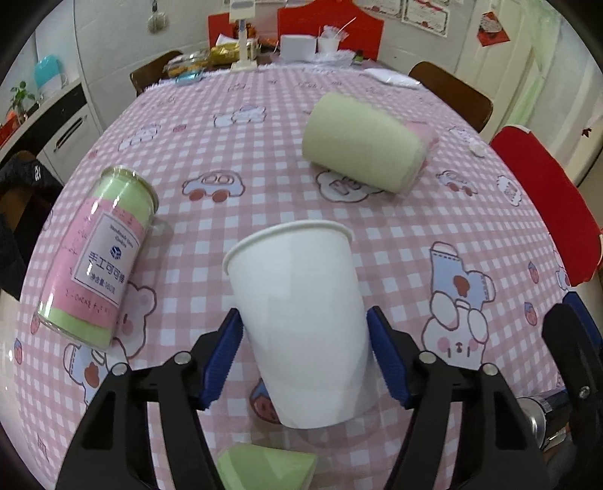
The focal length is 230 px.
Operator: What's the range from the camera to the point at (288, 243)? No need to be exact.
Robot: 95 millimetres.
Operator: What's the range from the camera to the paper cup at (302, 324)? No need to be exact.
Robot: 90 millimetres.
Operator: What's the range from the camera to the soft green roll at (362, 151)? No need to be exact.
Robot: 177 millimetres.
Operator: What's the range from the camera to the tablecloth at (286, 158)? No need to be exact.
Robot: 238 millimetres.
Operator: What's the range from the camera to the point at (433, 287)? No need to be exact.
Robot: 168 millimetres.
Operator: What's the range from the camera to the point at (329, 213)? No need to be exact.
Robot: 200 millimetres.
Operator: If I'm looking through this camera, how far away is the point at (278, 355)? No need to be exact.
Robot: 91 millimetres.
Operator: Which is further off, the point at (242, 202) or the point at (233, 270)?
Robot: The point at (242, 202).
